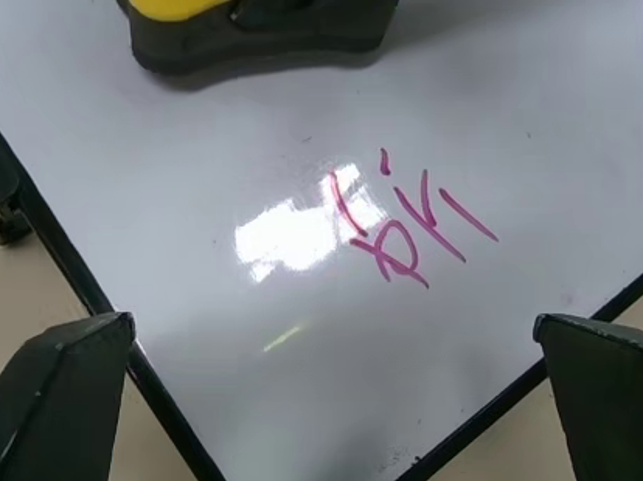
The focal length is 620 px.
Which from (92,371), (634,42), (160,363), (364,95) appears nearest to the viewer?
(92,371)

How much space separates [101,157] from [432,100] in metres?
0.088

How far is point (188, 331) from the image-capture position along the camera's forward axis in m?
0.134

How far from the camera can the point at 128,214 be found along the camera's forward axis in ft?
0.451

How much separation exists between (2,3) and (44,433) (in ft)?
0.388

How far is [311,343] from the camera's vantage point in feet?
0.463

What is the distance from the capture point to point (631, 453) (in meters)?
0.078

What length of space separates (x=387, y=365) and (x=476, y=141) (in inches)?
2.64

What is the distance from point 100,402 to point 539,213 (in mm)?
127

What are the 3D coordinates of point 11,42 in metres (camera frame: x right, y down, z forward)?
(-0.072, -0.046, 0.141)

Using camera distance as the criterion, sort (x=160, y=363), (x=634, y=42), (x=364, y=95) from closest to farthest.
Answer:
(x=160, y=363)
(x=364, y=95)
(x=634, y=42)

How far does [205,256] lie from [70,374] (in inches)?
2.63

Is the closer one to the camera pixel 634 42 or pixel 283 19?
pixel 283 19

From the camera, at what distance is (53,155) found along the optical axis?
0.137m

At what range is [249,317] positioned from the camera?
13.9cm

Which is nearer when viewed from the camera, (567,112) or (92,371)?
(92,371)

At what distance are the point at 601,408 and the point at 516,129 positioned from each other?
10.5cm

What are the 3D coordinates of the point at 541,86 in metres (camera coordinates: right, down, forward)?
(0.063, -0.044, 0.183)

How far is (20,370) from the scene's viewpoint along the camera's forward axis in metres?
0.071

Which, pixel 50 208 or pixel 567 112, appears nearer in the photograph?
pixel 50 208

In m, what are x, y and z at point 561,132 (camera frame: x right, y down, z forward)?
(0.068, -0.030, 0.180)

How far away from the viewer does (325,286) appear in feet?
0.479

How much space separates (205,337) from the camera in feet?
0.442
